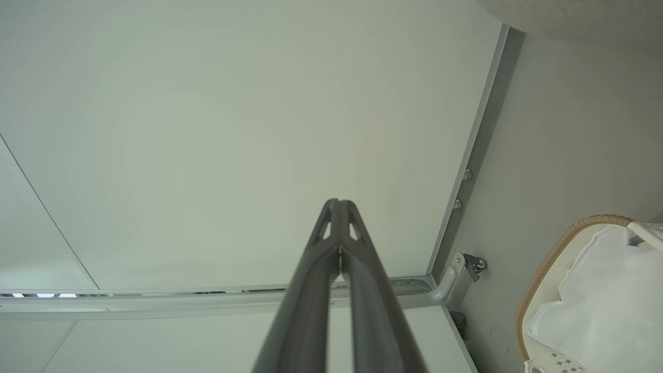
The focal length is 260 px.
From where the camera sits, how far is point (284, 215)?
744 millimetres

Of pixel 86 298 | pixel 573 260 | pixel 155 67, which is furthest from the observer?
pixel 86 298

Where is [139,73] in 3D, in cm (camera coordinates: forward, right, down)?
(51.6, -40.2, -23.5)

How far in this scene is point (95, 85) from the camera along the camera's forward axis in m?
0.518

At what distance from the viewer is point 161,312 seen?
0.716 metres

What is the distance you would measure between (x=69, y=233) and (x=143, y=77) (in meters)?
0.558

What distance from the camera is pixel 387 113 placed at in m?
0.619

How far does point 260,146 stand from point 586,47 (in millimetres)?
685

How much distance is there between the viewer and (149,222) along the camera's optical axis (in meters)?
0.706

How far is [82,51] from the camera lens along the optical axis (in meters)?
0.481

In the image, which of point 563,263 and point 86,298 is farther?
point 86,298

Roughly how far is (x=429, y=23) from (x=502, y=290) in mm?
677

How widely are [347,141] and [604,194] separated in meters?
0.502

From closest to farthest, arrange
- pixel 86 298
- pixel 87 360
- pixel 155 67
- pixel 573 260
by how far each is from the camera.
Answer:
pixel 573 260 < pixel 155 67 < pixel 87 360 < pixel 86 298

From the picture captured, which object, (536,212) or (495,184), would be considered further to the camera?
(495,184)

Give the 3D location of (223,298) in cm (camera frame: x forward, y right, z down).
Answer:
(77.0, -32.9, 34.8)

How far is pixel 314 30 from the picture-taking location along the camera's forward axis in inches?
20.54

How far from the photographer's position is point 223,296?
0.780 m

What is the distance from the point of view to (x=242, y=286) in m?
0.851

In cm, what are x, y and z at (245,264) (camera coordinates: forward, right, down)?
(80.8, -27.3, 25.3)

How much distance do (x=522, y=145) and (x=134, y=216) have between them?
101.5cm

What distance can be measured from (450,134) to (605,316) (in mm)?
458

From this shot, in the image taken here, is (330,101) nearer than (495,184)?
Yes
